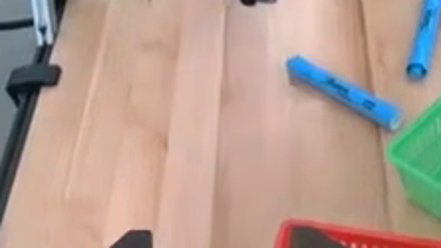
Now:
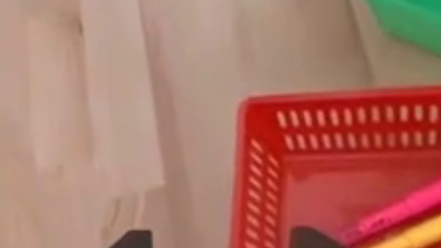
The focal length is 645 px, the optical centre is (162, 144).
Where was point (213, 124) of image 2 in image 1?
[256, 240]
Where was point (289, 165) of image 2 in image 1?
out of view
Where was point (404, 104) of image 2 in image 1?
out of view
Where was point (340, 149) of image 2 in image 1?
out of view
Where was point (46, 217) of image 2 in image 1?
out of view
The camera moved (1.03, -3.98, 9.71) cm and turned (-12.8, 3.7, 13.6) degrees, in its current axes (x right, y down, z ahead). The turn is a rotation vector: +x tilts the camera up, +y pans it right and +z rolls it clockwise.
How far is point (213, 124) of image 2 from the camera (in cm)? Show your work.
In image 1: (256, 240)
Lens distortion: small
Corrected for the turn = (256, 240) rotated by (12.8, -3.7, -13.6) degrees = (216, 77)
Disparity in y = 77 - 124 = -47 px
Pixels from centre = 77 - 144 = -67 px
Depth = (focal length * move down - pixels from centre * move ahead) / disparity = (645 * (-3.98) - (-67) * 9.71) / (-47) = (-2567.1 - (-650.57)) / (-47) = -1916.53 / (-47) = 40.8 cm
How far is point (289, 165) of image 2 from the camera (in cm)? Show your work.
In image 1: out of view, so can't triangulate
Depth ~ 37.9 cm
